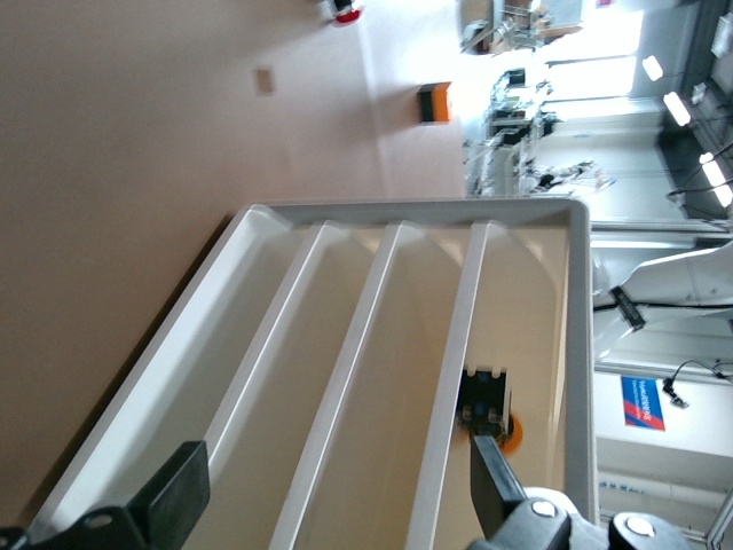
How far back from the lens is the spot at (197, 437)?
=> I'd estimate 28.7 centimeters.
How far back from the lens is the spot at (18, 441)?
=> I'd estimate 23.8 centimeters.
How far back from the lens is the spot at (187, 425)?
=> I'd estimate 29.4 centimeters.
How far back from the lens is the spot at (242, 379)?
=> I'd estimate 28.2 centimeters.
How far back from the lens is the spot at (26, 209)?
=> I'd estimate 23.7 centimeters.
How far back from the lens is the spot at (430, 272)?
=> I'd estimate 33.9 centimeters.
